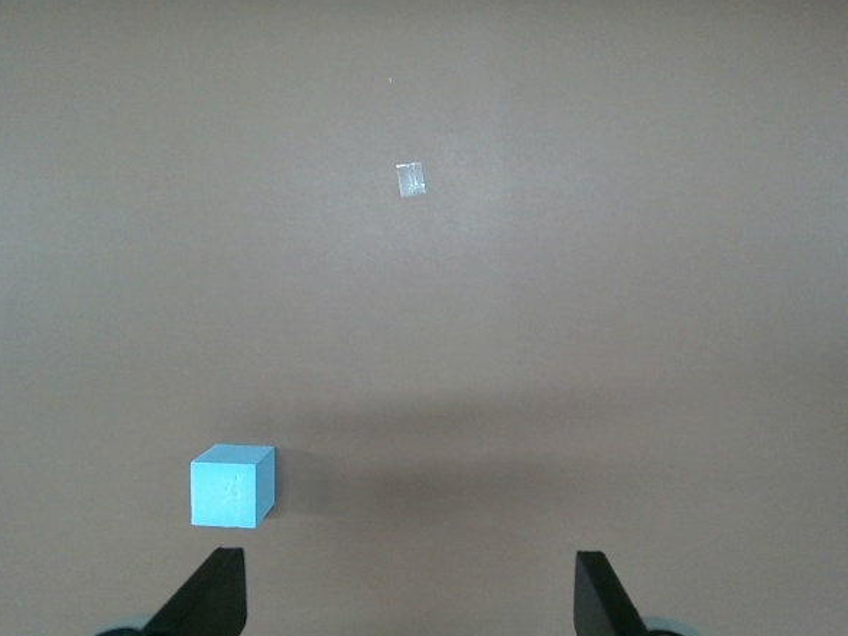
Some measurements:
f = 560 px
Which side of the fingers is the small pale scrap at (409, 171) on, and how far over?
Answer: Left by 0.026 meters
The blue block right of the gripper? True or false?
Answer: False
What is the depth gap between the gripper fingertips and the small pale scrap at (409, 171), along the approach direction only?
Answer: Roughly 0.378 meters
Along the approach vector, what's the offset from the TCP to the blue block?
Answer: Roughly 0.337 meters
